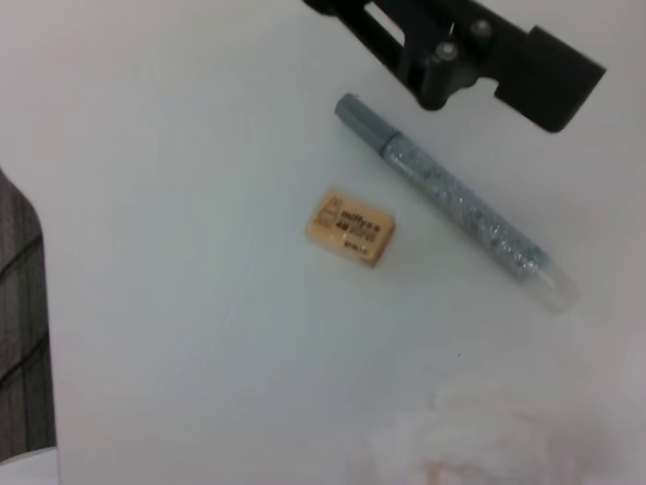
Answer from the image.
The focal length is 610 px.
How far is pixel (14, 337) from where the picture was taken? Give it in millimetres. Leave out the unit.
854

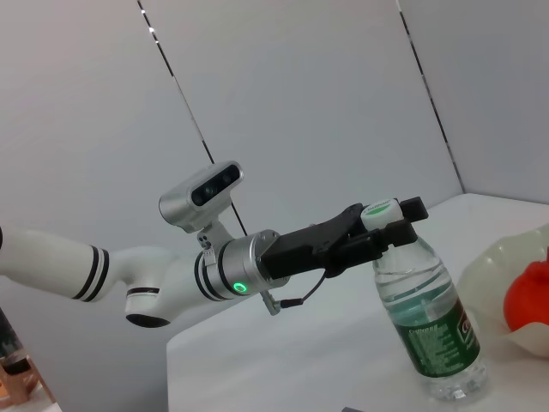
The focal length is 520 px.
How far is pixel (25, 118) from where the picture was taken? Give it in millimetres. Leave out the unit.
802

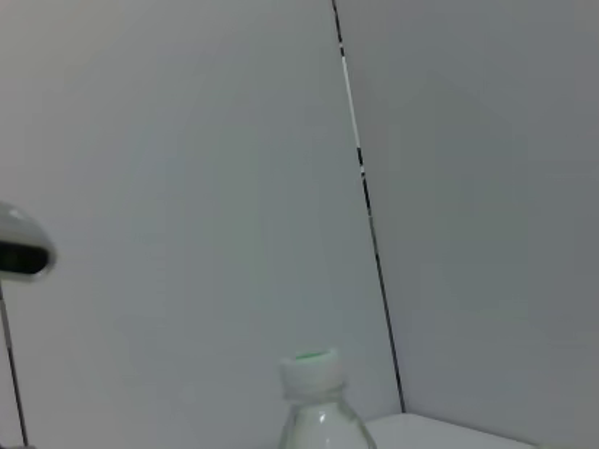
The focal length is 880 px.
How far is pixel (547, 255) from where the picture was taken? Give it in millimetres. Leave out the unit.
752

